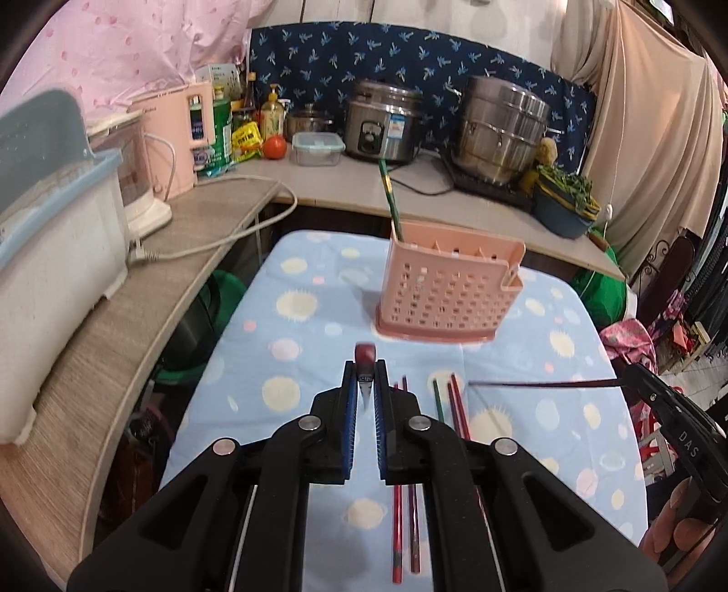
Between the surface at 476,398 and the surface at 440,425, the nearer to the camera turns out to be the surface at 440,425.
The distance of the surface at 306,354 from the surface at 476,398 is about 22.6 cm.
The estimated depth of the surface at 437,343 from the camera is 38.3 cm.
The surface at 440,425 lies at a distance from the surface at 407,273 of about 24.7 cm.
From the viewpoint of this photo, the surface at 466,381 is 33.9 cm away.
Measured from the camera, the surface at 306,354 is 34.5 cm away.
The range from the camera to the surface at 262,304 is 39.7 cm.
